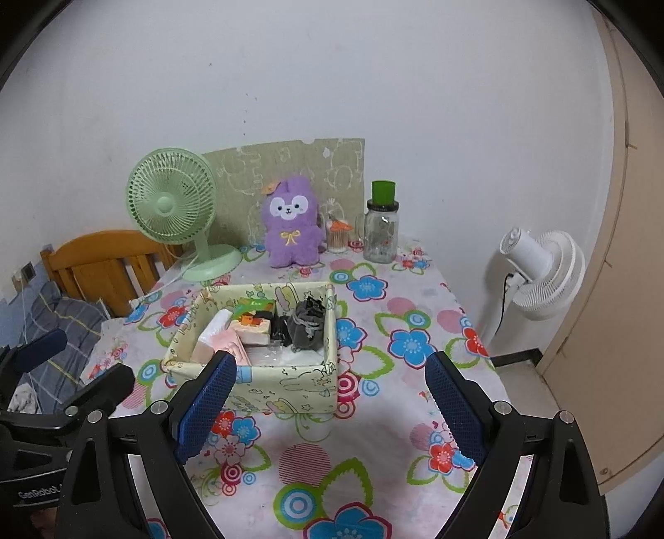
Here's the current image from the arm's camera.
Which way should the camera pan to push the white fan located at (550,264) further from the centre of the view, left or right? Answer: Left
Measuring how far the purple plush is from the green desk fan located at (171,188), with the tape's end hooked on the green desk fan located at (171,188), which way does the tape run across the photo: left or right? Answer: Right
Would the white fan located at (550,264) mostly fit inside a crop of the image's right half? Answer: Yes
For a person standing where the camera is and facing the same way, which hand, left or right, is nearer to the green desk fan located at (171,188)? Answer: Left
